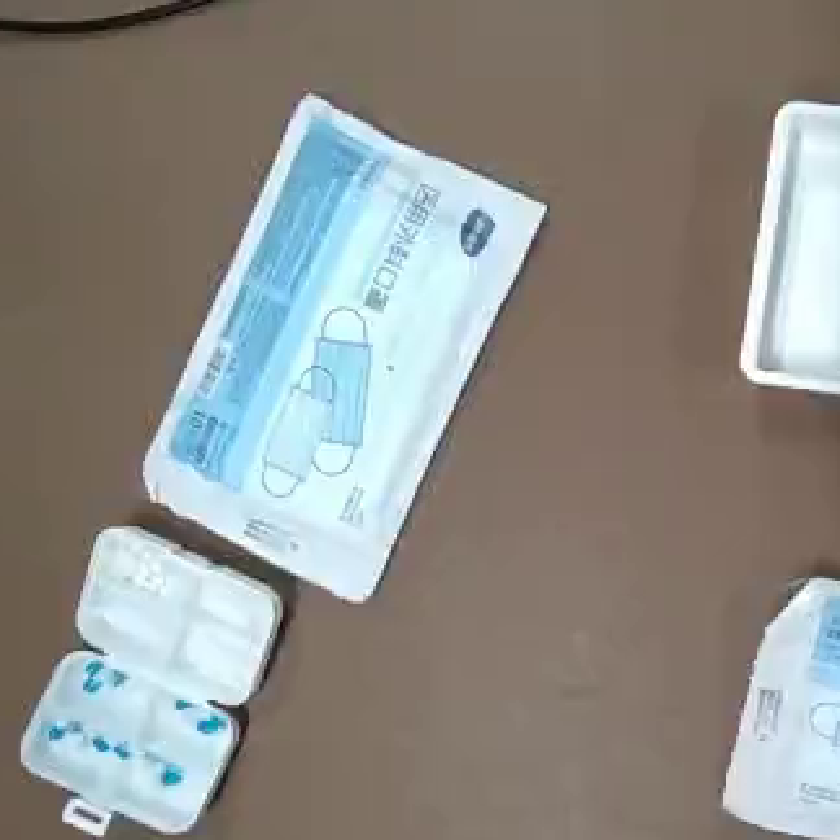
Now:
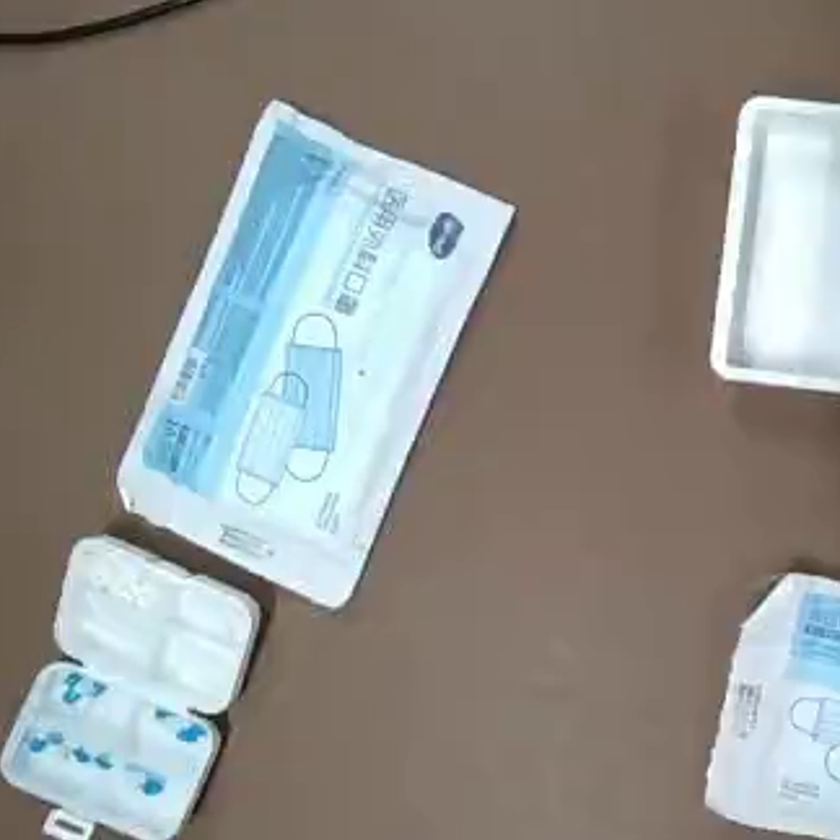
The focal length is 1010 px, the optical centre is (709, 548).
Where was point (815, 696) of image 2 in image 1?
[835, 700]
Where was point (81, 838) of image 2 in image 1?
[99, 827]
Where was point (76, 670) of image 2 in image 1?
[96, 658]
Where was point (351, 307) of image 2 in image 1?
[381, 302]
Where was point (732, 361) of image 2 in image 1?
[761, 365]
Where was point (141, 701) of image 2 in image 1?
[160, 691]
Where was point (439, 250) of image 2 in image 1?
[470, 247]
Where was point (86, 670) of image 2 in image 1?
[107, 659]
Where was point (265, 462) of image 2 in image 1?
[291, 456]
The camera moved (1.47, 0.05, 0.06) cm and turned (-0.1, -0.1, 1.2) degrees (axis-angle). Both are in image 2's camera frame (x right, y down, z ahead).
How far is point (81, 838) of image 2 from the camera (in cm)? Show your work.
In image 1: (99, 827)
Lens distortion: small
Without the rotation = (99, 827) rotated by (0.1, 0.1, -1.2) degrees = (108, 837)
Disparity in x = 108 − 81 = 27 px
Pixels from centre = 108 − 709 = -601 px
Depth = (focal length × move right − pixels from centre × move ahead) ÷ disparity = (1010 × 1.47 − (-601) × 0.06) ÷ 27 = (1484.7 − (-36.06)) ÷ 27 = 1520.76 ÷ 27 = 56.3 cm
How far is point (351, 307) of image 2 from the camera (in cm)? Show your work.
In image 1: (381, 302)
Lens distortion: small
Without the rotation = (381, 302) rotated by (0.1, 0.1, -1.2) degrees = (378, 307)
Disparity in x = 378 − 351 = 27 px
Pixels from centre = 378 − 709 = -331 px
Depth = (focal length × move right − pixels from centre × move ahead) ÷ disparity = (1010 × 1.47 − (-331) × 0.06) ÷ 27 = (1484.7 − (-19.86)) ÷ 27 = 1504.56 ÷ 27 = 55.7 cm
